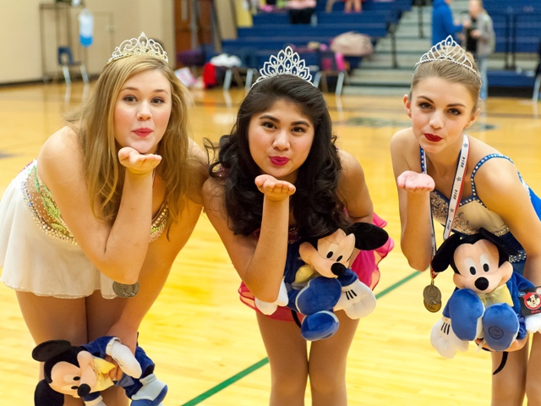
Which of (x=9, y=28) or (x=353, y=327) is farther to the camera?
(x=9, y=28)

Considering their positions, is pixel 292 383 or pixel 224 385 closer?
pixel 292 383

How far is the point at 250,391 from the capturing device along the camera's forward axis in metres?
3.23

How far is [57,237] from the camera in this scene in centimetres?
244

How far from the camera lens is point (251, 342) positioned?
3736mm

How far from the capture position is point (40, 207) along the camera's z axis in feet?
7.97

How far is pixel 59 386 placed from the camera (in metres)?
2.38

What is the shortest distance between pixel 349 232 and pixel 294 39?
14254mm

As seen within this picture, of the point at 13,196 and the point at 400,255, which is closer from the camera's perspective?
the point at 13,196

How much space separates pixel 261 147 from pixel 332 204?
292 millimetres

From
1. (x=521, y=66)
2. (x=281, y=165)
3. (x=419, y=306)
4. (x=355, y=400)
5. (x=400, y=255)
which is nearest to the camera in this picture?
(x=281, y=165)

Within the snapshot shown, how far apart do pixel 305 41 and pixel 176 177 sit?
14.1m

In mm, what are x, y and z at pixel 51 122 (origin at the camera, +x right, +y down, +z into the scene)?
(-3117, -1147, 10953)

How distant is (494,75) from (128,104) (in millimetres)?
12445

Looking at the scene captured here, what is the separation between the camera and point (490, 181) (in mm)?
2330

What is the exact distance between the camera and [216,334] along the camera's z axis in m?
3.84

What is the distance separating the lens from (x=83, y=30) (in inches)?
643

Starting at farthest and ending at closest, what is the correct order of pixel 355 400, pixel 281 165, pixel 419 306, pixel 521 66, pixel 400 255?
pixel 521 66 > pixel 400 255 > pixel 419 306 > pixel 355 400 > pixel 281 165

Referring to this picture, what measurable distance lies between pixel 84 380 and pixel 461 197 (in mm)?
1301

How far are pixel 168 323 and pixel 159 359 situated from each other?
462mm

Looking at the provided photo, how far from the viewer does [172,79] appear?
7.87 ft

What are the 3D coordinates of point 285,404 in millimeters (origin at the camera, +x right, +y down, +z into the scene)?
(50, 676, 2586)

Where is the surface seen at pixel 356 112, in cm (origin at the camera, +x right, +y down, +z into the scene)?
(132, -140, 1187)
